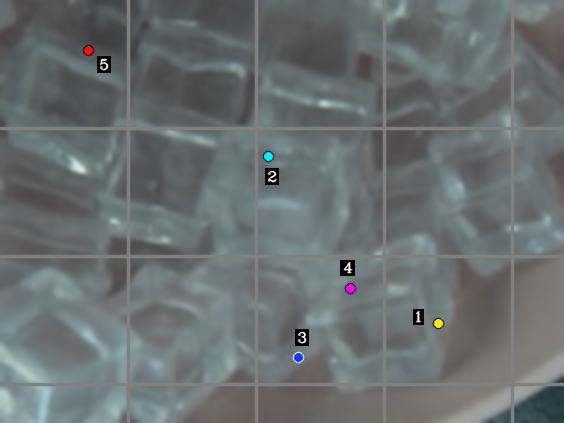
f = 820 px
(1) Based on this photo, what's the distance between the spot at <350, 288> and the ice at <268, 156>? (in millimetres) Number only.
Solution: 33
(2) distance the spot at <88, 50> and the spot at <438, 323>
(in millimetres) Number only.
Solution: 90
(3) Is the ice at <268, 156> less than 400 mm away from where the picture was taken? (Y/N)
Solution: Y
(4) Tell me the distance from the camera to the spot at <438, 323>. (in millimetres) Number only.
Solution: 160
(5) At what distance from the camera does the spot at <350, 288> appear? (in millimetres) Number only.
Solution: 164
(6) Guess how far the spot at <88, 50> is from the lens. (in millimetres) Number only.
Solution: 171
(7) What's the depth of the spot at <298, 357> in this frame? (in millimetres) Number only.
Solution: 159
